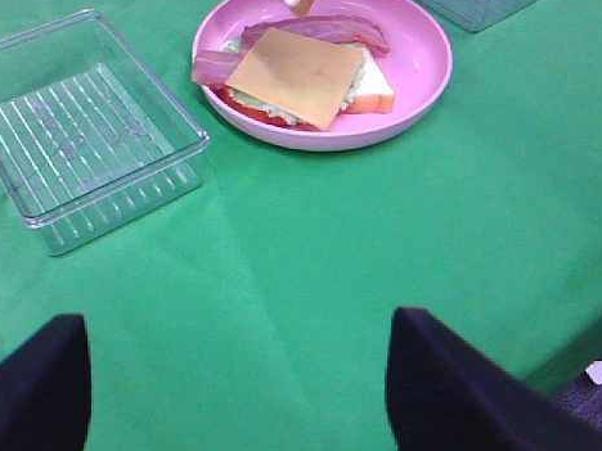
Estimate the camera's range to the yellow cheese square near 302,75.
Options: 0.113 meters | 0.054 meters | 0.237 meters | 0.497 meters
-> 0.497 meters
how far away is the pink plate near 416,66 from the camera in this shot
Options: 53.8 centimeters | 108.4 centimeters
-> 53.8 centimeters
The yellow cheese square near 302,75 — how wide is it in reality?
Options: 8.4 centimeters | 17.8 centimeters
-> 8.4 centimeters
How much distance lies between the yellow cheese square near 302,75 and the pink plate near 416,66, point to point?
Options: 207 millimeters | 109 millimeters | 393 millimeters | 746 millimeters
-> 109 millimeters
